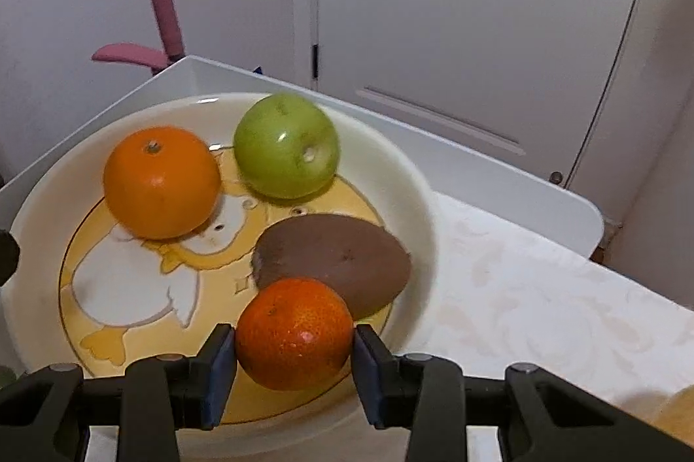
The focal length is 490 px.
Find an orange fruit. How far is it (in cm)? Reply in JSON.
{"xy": [161, 179], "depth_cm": 21.4}
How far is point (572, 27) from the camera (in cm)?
85.7
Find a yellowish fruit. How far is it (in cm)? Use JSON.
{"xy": [684, 415], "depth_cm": 12.2}
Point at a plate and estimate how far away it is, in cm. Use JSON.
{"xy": [99, 297], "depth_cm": 21.6}
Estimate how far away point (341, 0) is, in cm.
114.3
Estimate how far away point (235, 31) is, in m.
1.070
